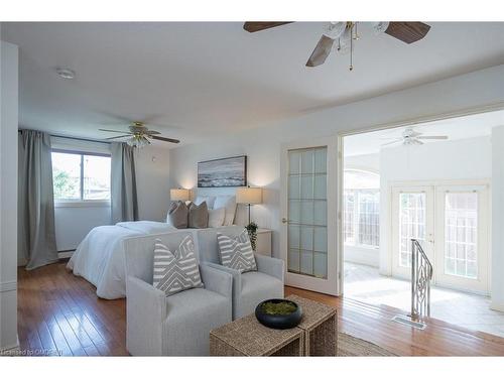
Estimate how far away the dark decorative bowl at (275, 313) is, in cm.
158.9
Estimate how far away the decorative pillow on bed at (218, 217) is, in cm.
437.1
